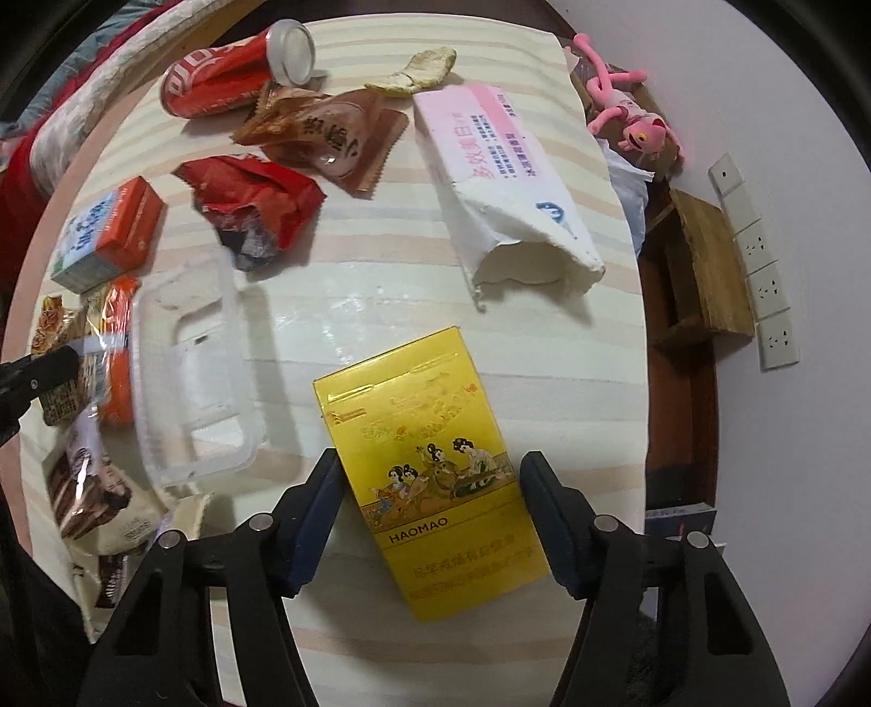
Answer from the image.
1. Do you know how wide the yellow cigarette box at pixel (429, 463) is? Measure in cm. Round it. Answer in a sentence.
From the image, the width of the yellow cigarette box at pixel (429, 463) is estimated at 5 cm.
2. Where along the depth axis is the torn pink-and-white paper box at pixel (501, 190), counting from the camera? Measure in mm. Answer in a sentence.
The torn pink-and-white paper box at pixel (501, 190) is at a depth of 107 mm.
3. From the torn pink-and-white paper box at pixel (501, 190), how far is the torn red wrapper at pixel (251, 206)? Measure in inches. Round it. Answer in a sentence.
The actual distance between the torn pink-and-white paper box at pixel (501, 190) and the torn red wrapper at pixel (251, 206) is close to 4 in.
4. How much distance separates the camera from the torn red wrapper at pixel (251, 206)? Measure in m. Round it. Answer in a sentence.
In camera coordinates, the torn red wrapper at pixel (251, 206) has a depth of 0.11 m.
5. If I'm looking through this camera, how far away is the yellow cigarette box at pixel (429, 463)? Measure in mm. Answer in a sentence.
From the viewpoint of this photo, the yellow cigarette box at pixel (429, 463) is 106 mm away.
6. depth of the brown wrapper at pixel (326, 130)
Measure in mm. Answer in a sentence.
The camera sees the brown wrapper at pixel (326, 130) at a depth of 121 mm.
